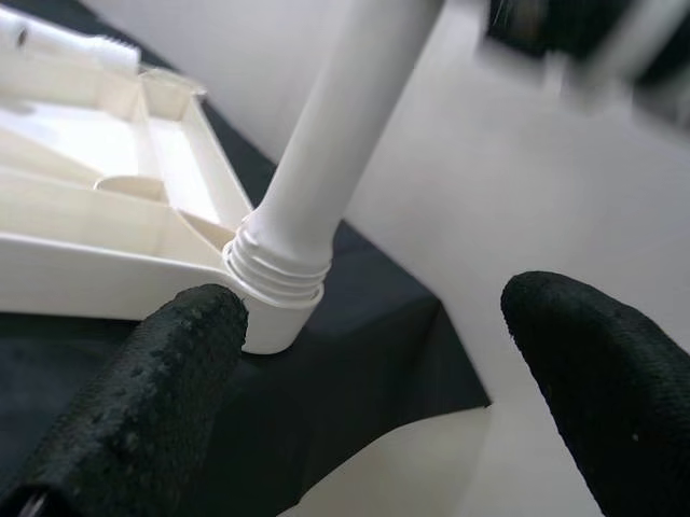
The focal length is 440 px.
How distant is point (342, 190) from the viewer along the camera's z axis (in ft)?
0.822

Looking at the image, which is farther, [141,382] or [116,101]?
[116,101]

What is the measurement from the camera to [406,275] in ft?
1.524

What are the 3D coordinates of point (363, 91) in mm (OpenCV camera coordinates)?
(8, -85, 225)

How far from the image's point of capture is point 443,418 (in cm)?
45.8

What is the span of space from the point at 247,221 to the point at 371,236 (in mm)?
256

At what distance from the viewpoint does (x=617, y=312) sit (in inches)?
2.92

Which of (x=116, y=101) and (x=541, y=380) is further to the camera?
(x=116, y=101)

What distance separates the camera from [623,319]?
7.2 cm

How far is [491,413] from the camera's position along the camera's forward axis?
1.412 feet

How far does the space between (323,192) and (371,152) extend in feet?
0.116

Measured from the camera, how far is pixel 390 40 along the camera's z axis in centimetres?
21.6

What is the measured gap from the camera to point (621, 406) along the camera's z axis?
6.6cm

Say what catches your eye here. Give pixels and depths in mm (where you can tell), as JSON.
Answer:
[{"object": "ribbed collar", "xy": [275, 268], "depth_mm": 256}, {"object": "pale wall", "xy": [475, 205]}, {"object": "black cloth", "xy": [367, 346], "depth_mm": 360}, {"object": "upturned white tabletop", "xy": [96, 205]}, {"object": "white table leg", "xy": [334, 130], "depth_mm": 233}]

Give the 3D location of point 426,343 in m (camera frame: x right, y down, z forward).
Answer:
(0.077, 0.085, 0.437)

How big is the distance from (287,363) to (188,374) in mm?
226

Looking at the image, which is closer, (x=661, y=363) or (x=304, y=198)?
(x=661, y=363)

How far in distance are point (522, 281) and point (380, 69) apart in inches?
6.35
